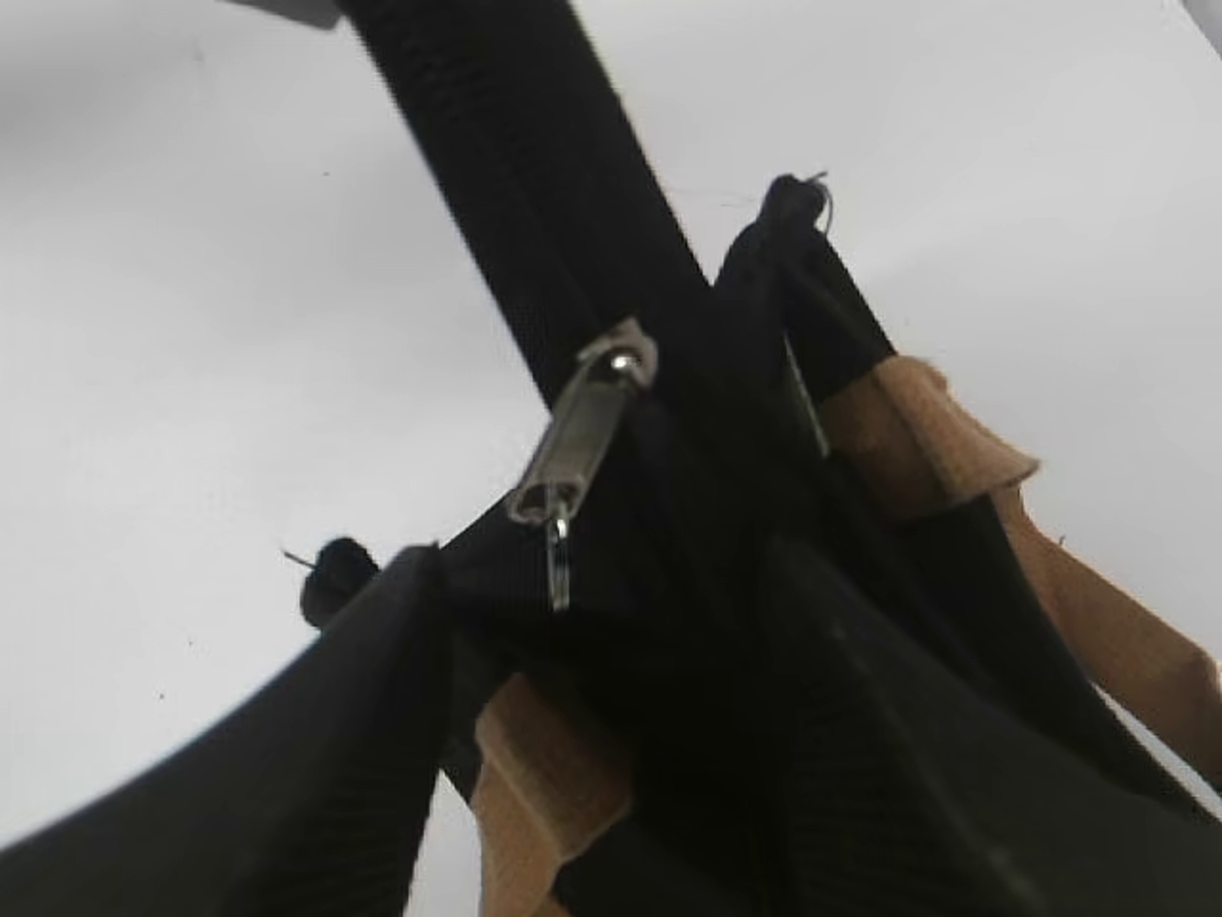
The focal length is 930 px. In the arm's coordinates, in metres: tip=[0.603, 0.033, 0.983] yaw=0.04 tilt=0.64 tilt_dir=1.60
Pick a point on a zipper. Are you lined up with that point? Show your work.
Zipper: at (514, 172)
Going straight down, the gripper lands at: (604, 620)
Offset right in the picture ≈ -0.010 m
Offset up in the picture ≈ 0.046 m
Picture right, in the arm's axes = (cos(yaw), sin(yaw)) = (cos(0.04), sin(0.04)) = (0.999, 0.040)
Picture up, in the arm's axes = (-sin(yaw), cos(yaw)) = (-0.040, 0.999)
Move = offset right * picture right + offset up * picture up = -0.010 * (0.999, 0.040) + 0.046 * (-0.040, 0.999) = (-0.012, 0.046) m
New position = tip + move = (0.603, 0.033) + (-0.012, 0.046) = (0.591, 0.079) m
Distance to move = sqrt((-0.012)^2 + 0.046^2) = 0.048 m
Lined up (within 0.02 m)? 0.048 >= 0.02, so no
